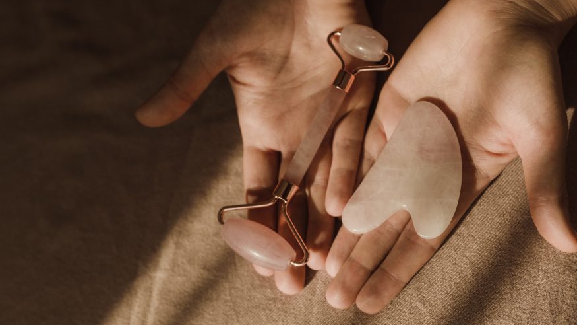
how far is it the gua sha stone at (x=411, y=176) to pixel (x=21, y=20)
A) 77.7 cm B) 26.4 cm C) 37.9 cm D) 54.2 cm
Answer: B
Give me the direct distance from pixel (x=202, y=8) to pixel (x=336, y=168).
A) 14.9 cm B) 21.7 cm
Answer: A
From this vantage point, how far off is the gua sha stone at (x=411, y=176)?
A) 45.3 cm B) 65.7 cm
Answer: A
What is the depth value of pixel (x=170, y=239)?
A) 49.3 cm B) 71.7 cm
Answer: A
What's the depth to pixel (x=21, y=20)?
A) 107.8 cm B) 54.3 cm
Answer: B
What is the distance between the camera and pixel (x=336, y=168)?
A) 23.2 cm B) 47.0 cm C) 33.0 cm D) 67.0 cm
Answer: B
